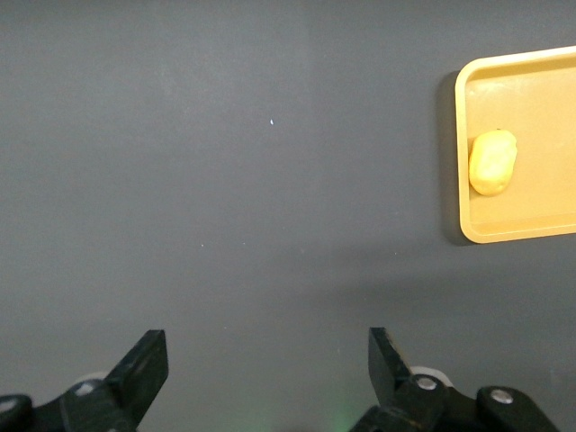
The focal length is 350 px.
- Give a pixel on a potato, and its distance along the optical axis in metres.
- (492, 162), 0.483 m
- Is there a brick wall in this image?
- nope
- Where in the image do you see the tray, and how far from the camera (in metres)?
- (540, 100), 0.511 m
